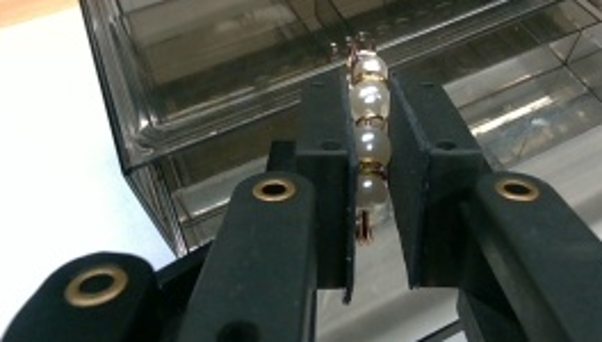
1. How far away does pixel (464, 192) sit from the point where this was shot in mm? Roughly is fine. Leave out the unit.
82
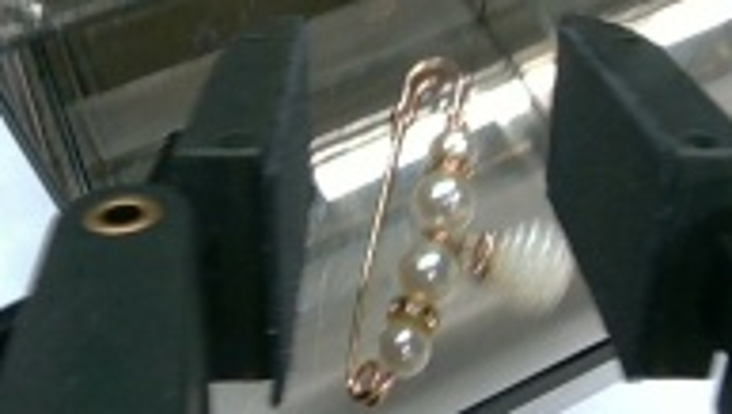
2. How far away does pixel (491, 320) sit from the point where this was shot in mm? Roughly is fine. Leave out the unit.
200
